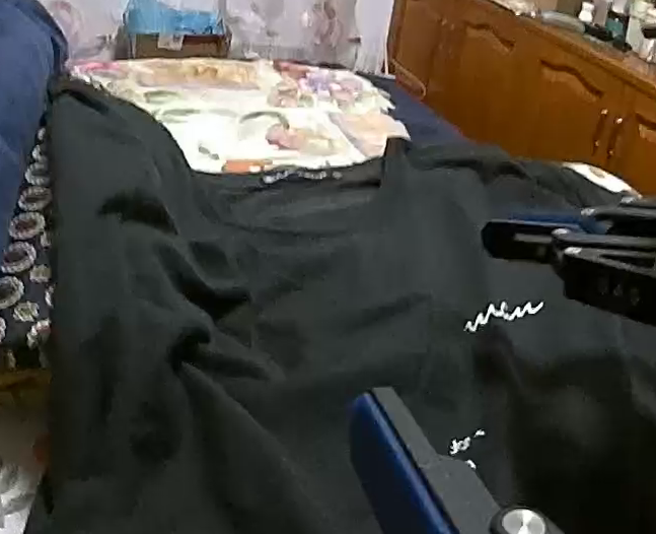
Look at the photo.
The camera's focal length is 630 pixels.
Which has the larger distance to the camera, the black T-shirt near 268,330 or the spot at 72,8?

the spot at 72,8

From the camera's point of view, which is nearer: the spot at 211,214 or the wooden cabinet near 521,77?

the spot at 211,214

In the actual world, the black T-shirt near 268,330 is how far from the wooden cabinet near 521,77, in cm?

167.8 cm

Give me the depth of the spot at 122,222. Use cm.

22.7 cm

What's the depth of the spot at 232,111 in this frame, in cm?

118.7 cm

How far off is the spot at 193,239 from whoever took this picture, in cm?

28.9 cm

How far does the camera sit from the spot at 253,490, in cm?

19.0 cm

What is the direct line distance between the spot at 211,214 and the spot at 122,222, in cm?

10.9 cm

